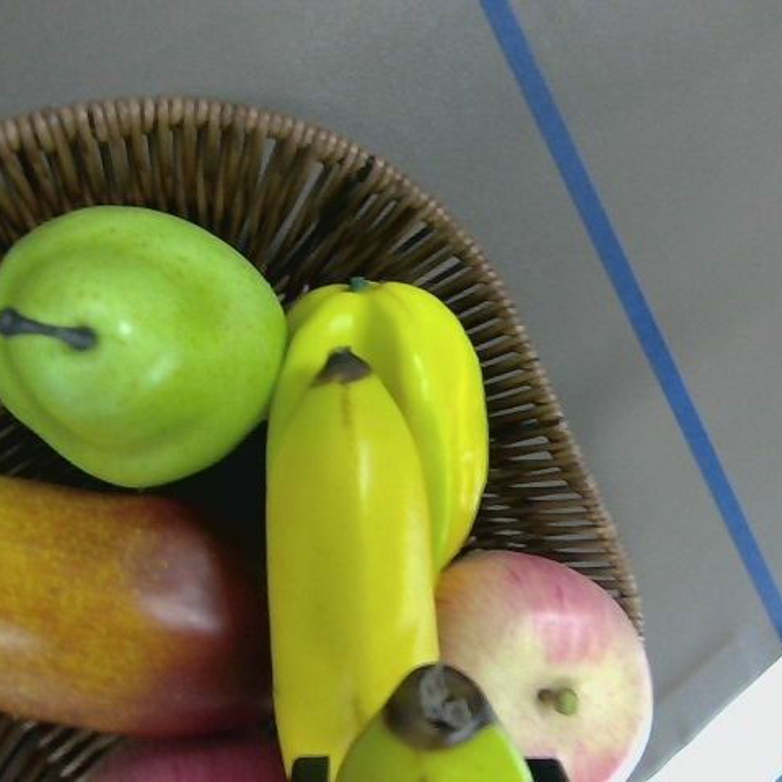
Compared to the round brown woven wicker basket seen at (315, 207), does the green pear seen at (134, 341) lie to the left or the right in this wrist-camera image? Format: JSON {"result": "left"}
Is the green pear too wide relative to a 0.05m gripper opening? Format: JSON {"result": true}
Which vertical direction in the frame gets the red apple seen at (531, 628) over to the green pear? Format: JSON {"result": "up"}
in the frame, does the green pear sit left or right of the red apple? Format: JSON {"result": "left"}
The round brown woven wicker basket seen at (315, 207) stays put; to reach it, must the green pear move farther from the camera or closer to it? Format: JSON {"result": "farther"}
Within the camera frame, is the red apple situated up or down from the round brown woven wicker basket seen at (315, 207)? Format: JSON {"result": "down"}
